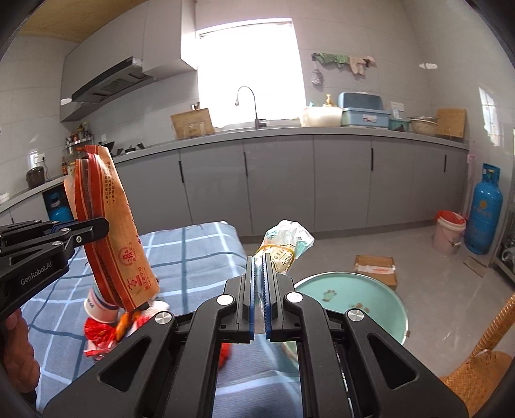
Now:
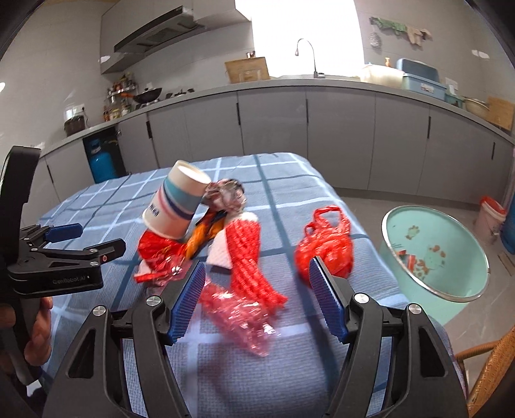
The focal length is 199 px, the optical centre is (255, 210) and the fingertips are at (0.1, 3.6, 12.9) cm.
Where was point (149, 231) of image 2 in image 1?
[90, 318]
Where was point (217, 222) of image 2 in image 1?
[138, 310]
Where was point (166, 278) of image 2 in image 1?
[105, 353]
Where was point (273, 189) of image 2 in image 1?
[188, 271]
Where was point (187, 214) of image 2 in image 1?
[113, 306]
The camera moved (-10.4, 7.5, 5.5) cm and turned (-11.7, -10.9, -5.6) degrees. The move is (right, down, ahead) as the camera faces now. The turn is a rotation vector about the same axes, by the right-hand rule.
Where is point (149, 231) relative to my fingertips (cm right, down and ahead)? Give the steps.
In image 1: (90, 318)
Lens distortion: too large to triangulate
Depth ≈ 22.3 cm
Right of the camera ≈ -13.1 cm
Down from the camera ≈ 2.6 cm
Offset = (right, down, depth) - fingertips = (-13.1, 2.6, 22.3) - (0.1, 3.6, 12.9) = (-13.2, -1.0, 9.4) cm
Between the fingers? no
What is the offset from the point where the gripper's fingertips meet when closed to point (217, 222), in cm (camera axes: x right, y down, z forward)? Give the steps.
In image 1: (138, 310)
Lens distortion: too large to triangulate
Depth ≈ 26.9 cm
Right of the camera = (x - centre x) * depth / focal length = (217 - 255) * 26.9 / 199 = -5.1 cm
Down from the camera = (y - centre y) * depth / focal length = (222 - 210) * 26.9 / 199 = 1.6 cm
Offset = (right, down, depth) - fingertips = (-5.1, 1.6, 26.9) - (0.1, 3.6, 12.9) = (-5.2, -2.0, 14.0) cm
Between the fingers? no
